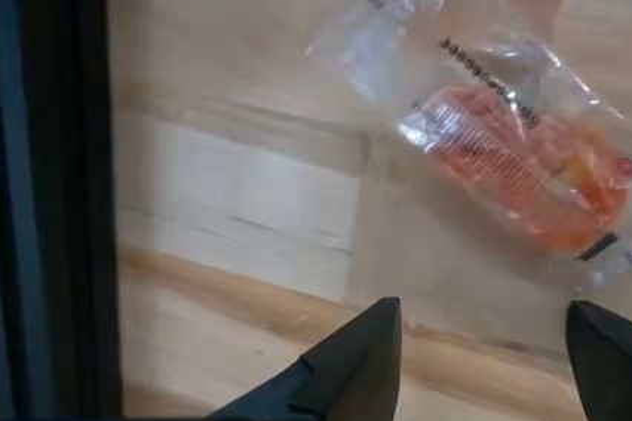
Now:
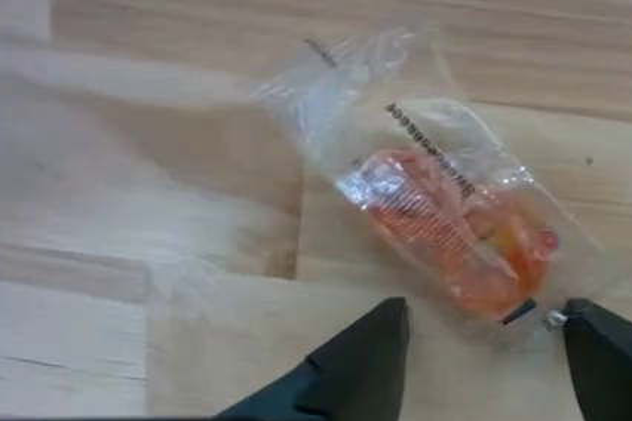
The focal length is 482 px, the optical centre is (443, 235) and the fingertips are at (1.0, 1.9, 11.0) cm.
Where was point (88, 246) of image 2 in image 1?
[309, 111]
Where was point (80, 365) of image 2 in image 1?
[294, 232]
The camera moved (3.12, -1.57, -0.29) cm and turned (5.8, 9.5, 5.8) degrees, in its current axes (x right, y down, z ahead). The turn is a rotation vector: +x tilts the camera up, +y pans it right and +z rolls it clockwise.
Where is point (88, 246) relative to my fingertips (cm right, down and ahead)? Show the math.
In image 1: (309, 111)
Lens distortion: small
Corrected for the turn = (309, 111) rotated by (-5.8, -9.5, -5.8) degrees = (211, 174)
Disparity in x = 211 - 88 = 123 px
Pixels from centre = 211 - 443 = -232 px
Depth = (focal length * move right - pixels from centre * move ahead) / disparity = (482 * 3.12 - (-232) * (-0.29)) / 123 = (1503.84 - 67.28) / 123 = 1436.56 / 123 = 11.7 cm
Right of the camera: about -8.8 cm
Down from the camera: about 0.3 cm
Offset = (right, down, depth) - fingertips = (-8.8, 0.3, 11.7) - (1.0, 1.9, 11.0) = (-9.8, -1.6, 0.7) cm
Would closing now pinch that exact spot? no
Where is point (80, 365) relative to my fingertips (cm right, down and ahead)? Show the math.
In image 1: (294, 232)
Lens distortion: small
Corrected for the turn = (294, 232) rotated by (-5.8, -9.5, -5.8) degrees = (203, 303)
Disparity in x = 203 - 80 = 123 px
Pixels from centre = 203 - 443 = -240 px
Depth = (focal length * move right - pixels from centre * move ahead) / disparity = (482 * 3.12 - (-240) * (-0.29)) / 123 = (1503.84 - 69.6) / 123 = 1434.24 / 123 = 11.7 cm
Right of the camera: about -9.0 cm
Down from the camera: about 3.2 cm
Offset = (right, down, depth) - fingertips = (-9.0, 3.2, 11.7) - (1.0, 1.9, 11.0) = (-10.0, 1.3, 0.7) cm
Would closing now pinch that exact spot? no
